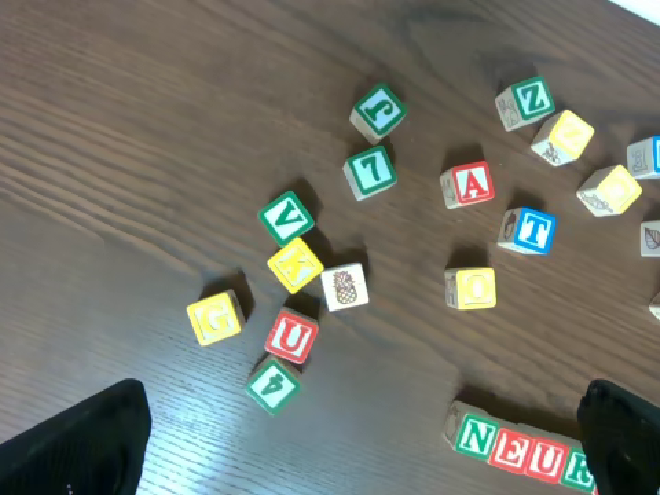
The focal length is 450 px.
How much distance separates the camera from the yellow-faced cube at [469, 281]?
(a) 13.3 inches
(b) 7.9 inches

(a) 13.3 inches

How much is the width of the yellow cube at [294, 263]?
(a) 1.2 inches
(b) 0.3 inches
(c) 0.6 inches
(d) 0.2 inches

(a) 1.2 inches

Set the gripper width for the yellow-faced cube at [469, 281]: how wide is it?
(a) 2.7 inches
(b) 1.5 inches

(b) 1.5 inches

Any idea how wide the yellow-topped cube at [567, 132] is?
(a) 5.4 inches
(b) 1.4 inches
(c) 2.7 inches

(b) 1.4 inches

